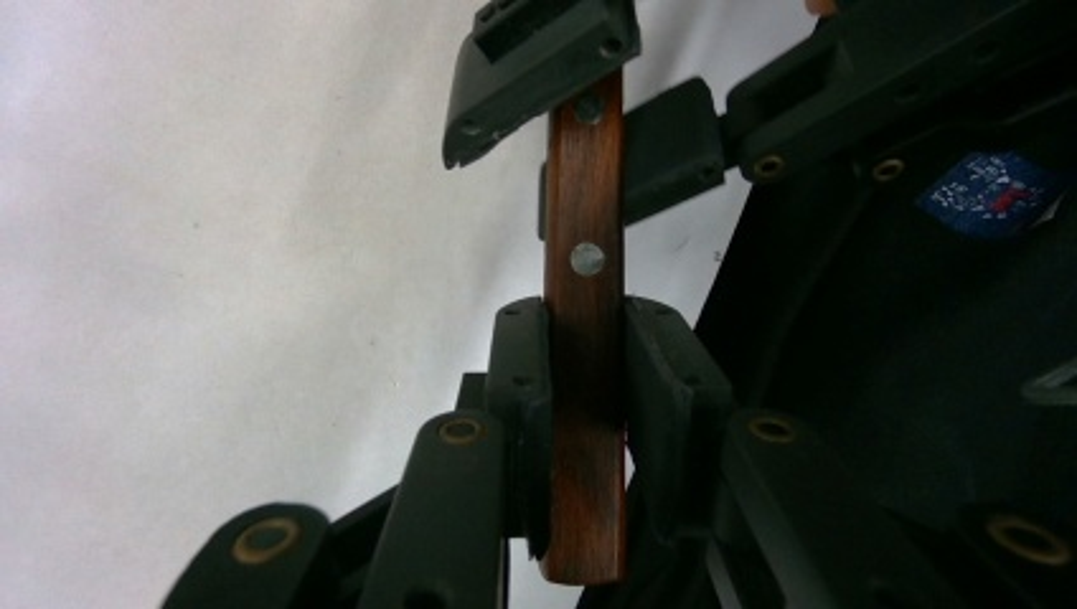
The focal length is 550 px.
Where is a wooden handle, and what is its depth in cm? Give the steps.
Position in the image: (585, 227)
Opposite edges: (552, 327), (621, 327)
Size in the image = 621 - 552 = 69 px
Actual size ≈ 1.1 cm
Distance = focal length · actual size / size in the image = 550 · 1.1 / 69 = 8.8 cm
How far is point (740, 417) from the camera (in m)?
0.067
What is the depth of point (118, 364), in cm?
14.8
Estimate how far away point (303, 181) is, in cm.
15.2
